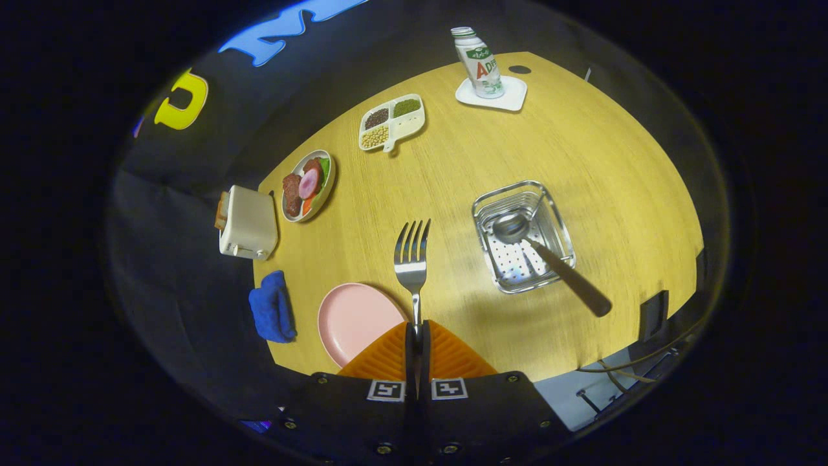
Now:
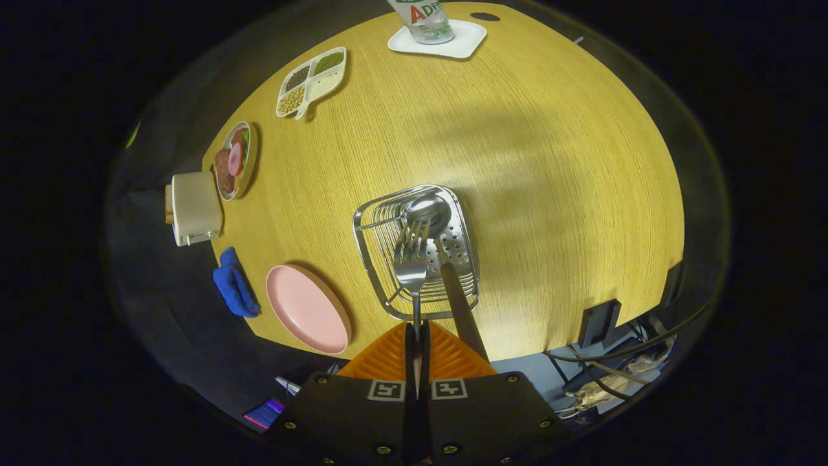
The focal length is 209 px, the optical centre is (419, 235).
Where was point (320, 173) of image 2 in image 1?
[405, 200]
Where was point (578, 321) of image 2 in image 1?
[637, 317]
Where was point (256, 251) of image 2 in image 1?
[312, 274]
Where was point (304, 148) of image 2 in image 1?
[387, 179]
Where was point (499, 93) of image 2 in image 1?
[546, 138]
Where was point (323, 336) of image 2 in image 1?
hidden
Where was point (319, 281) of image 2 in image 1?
[391, 301]
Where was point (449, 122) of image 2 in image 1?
[516, 161]
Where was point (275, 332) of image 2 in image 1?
[305, 362]
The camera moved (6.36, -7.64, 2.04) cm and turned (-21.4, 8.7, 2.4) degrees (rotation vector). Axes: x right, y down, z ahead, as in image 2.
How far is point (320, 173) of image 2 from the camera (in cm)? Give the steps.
Match in image 1: (405, 200)
Lens distortion: too large to triangulate
Depth by eye ≈ 25.2 cm
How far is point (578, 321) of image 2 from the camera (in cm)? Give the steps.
Match in image 1: (637, 317)
Lens distortion: too large to triangulate
Depth by eye ≈ 18.5 cm
